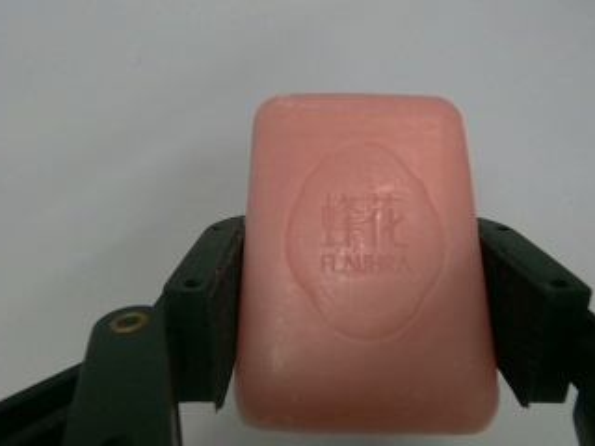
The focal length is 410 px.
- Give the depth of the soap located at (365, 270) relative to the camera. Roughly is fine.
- It's about 0.08 m away.
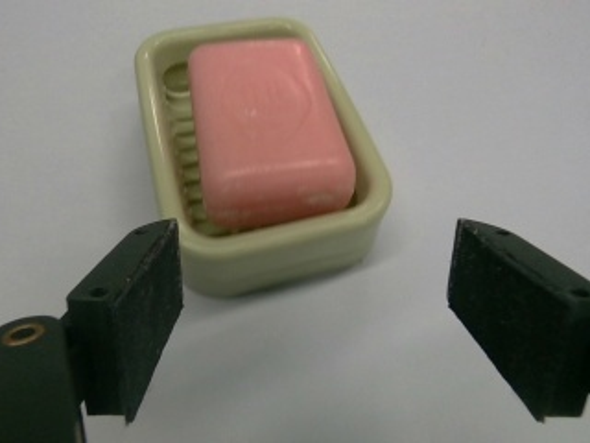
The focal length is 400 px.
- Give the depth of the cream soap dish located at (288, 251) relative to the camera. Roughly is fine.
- It's about 0.14 m away.
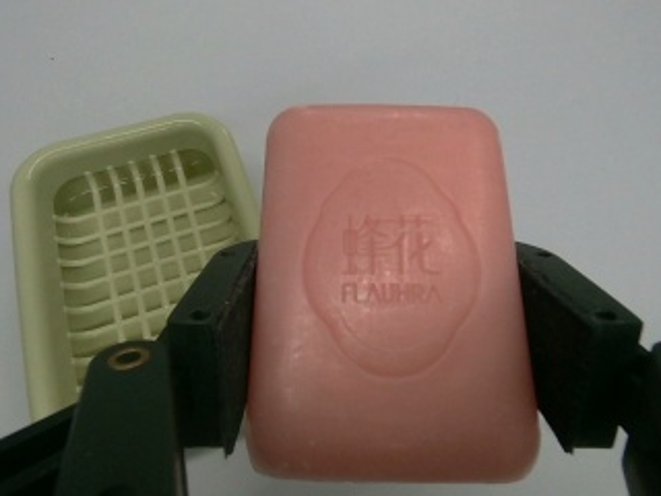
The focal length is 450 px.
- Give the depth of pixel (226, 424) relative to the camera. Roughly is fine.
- It's about 0.07 m away.
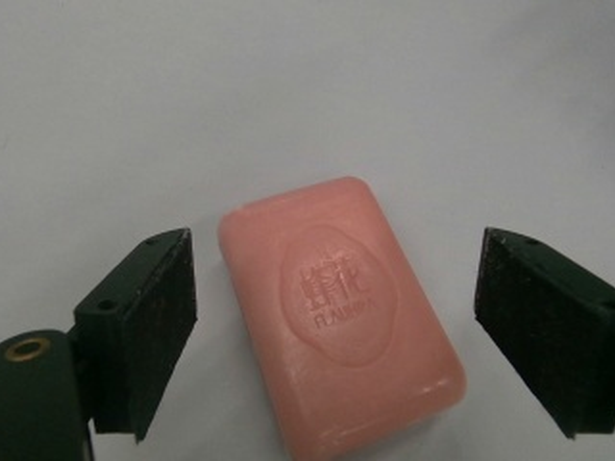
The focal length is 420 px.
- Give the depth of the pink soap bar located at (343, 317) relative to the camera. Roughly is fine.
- It's about 0.12 m away.
